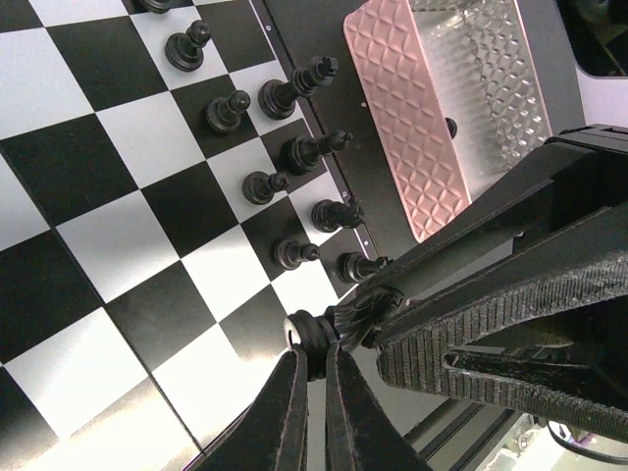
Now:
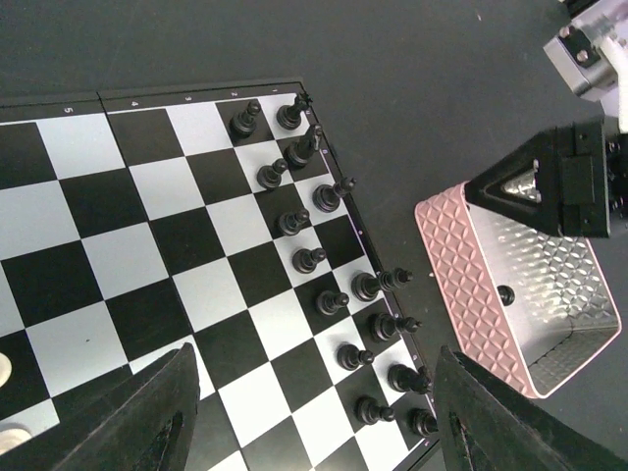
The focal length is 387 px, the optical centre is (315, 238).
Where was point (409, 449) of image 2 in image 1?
[340, 297]
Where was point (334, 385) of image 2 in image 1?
[239, 223]
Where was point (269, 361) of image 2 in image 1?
[139, 190]
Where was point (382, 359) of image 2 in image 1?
[303, 195]
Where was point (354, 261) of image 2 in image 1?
[261, 66]
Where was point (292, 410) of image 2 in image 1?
[182, 255]
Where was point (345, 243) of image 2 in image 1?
[249, 42]
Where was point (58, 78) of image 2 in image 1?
out of view
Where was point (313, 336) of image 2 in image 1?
[206, 159]
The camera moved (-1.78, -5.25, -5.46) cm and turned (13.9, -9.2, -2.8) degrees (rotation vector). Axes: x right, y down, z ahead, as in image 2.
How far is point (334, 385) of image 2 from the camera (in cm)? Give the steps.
Same point in image 1: (239, 223)
Lens distortion: small
Corrected for the turn = (239, 223) rotated by (-13.9, 9.2, 2.8) degrees = (300, 315)
Disparity in y = 315 - 385 = -70 px
Pixels from centre = 315 - 238 = 77 px
Depth = (focal length * move down - pixels from centre * move ahead) / disparity = (387 * (-5.25) - 77 * (-5.46)) / (-70) = (-2031.75 - (-420.42)) / (-70) = -1611.33 / (-70) = 23.0 cm
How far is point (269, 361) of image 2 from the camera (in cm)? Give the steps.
Same point in image 1: (139, 190)
Lens distortion: small
Corrected for the turn = (139, 190) rotated by (-13.9, 9.2, 2.8) degrees = (210, 278)
Disparity in y = 278 - 361 = -83 px
Pixels from centre = 278 - 238 = 40 px
Depth = (focal length * move down - pixels from centre * move ahead) / disparity = (387 * (-5.25) - 40 * (-5.46)) / (-83) = (-2031.75 - (-218.4)) / (-83) = -1813.35 / (-83) = 21.8 cm
